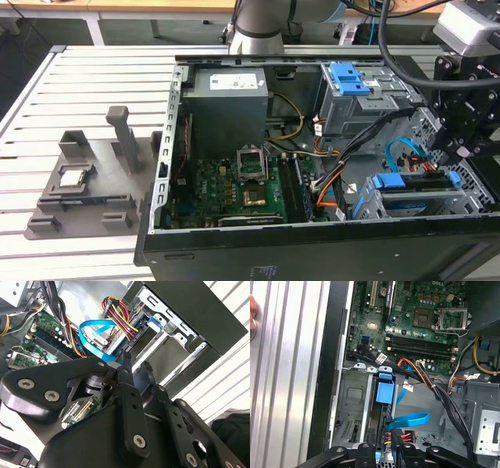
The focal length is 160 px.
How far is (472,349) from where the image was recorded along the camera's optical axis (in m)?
0.356

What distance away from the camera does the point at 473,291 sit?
330mm

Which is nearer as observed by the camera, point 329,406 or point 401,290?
point 329,406

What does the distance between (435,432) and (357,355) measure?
0.260 m

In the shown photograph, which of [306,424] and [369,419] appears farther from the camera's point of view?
[306,424]

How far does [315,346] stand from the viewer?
0.358 metres

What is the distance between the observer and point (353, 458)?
103 millimetres

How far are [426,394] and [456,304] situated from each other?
0.216 m

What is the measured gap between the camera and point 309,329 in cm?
35.6

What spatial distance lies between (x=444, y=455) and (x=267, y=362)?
1.297ft

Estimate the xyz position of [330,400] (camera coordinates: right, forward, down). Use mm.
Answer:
(-53, 189, 29)

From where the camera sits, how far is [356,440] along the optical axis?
248 mm

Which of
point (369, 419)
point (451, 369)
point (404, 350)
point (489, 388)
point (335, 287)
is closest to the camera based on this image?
point (335, 287)

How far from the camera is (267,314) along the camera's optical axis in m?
0.351

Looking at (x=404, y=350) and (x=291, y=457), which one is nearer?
(x=404, y=350)

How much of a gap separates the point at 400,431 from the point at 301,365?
0.294 meters

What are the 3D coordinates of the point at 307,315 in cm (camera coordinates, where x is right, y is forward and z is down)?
(-15.4, 35.5, -14.1)

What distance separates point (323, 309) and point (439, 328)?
0.875 ft

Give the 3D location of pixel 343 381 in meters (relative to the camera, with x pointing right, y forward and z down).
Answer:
(-0.071, 0.356, 0.012)

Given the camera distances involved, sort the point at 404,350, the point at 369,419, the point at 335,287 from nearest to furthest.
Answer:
the point at 335,287 < the point at 369,419 < the point at 404,350

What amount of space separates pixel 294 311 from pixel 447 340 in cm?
35.7

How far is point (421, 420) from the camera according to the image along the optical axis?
0.220 m

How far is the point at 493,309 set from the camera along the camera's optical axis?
0.264 meters
